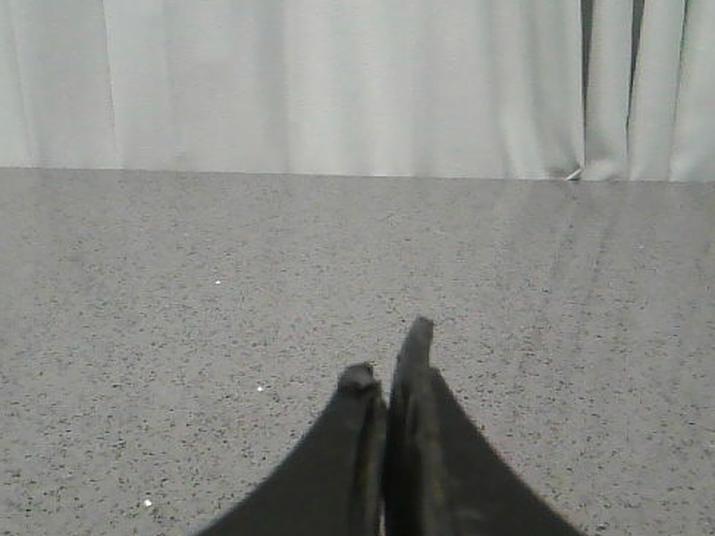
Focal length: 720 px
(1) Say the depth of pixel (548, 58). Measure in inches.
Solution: 30.4 in from the camera.
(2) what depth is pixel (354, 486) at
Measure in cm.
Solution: The camera is 8.2 cm from pixel (354, 486).
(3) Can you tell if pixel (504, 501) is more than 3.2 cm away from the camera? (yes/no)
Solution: yes
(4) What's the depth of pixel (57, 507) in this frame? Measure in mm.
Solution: It's about 355 mm away.
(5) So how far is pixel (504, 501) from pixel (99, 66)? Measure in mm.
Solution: Roughly 779 mm in a straight line.
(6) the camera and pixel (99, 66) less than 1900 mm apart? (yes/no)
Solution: yes
